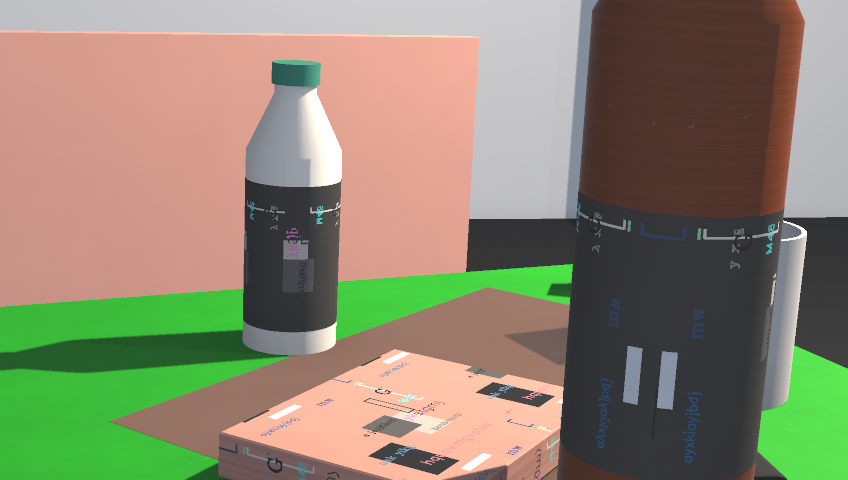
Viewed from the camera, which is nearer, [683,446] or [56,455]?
[683,446]

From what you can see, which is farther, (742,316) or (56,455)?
(56,455)

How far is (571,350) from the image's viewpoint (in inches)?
22.81

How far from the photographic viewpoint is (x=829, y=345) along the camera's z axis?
10.764ft

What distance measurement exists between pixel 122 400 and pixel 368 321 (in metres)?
0.217

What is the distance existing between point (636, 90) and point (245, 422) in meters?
0.256

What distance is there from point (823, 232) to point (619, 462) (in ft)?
13.955

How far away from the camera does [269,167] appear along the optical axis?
0.797m

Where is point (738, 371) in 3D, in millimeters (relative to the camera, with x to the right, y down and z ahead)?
(132, 55, 551)

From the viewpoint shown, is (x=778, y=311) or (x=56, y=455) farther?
(x=778, y=311)

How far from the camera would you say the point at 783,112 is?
534 millimetres

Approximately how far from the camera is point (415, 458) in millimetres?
611

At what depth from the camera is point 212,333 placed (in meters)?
0.859

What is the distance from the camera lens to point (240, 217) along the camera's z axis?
1.238 m

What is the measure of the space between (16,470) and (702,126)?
361mm

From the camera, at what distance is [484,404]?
0.685 meters

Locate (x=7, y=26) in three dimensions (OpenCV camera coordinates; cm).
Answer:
(-127.7, -65.5, 403.5)
